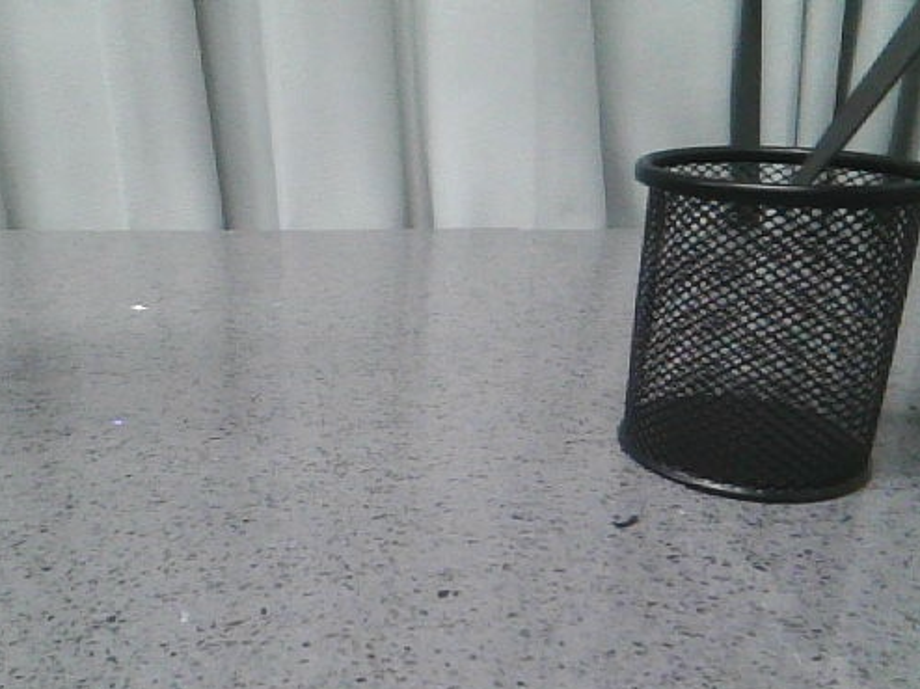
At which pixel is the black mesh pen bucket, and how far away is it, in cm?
(770, 280), 26.1 cm
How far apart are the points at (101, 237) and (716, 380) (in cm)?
56.1
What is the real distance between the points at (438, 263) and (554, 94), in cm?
14.4
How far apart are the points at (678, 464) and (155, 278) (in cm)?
49.2
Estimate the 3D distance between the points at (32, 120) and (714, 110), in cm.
50.6
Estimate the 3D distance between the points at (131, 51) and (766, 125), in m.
0.450
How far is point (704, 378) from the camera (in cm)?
28.0
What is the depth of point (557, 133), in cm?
63.9
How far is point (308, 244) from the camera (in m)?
0.677
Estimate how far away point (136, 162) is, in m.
0.652
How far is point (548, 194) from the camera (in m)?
0.657
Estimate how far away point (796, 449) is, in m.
0.278
